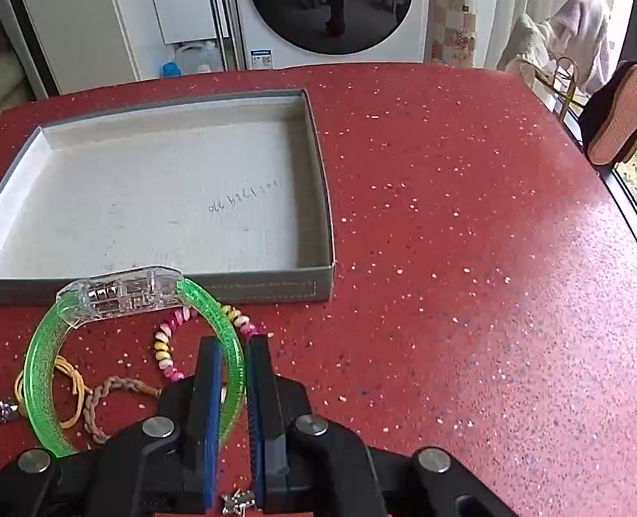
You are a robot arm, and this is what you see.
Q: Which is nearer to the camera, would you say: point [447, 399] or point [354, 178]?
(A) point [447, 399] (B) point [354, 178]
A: (A) point [447, 399]
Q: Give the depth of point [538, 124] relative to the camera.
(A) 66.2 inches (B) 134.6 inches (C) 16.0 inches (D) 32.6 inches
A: (C) 16.0 inches
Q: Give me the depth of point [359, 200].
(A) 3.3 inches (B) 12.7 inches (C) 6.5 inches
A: (B) 12.7 inches
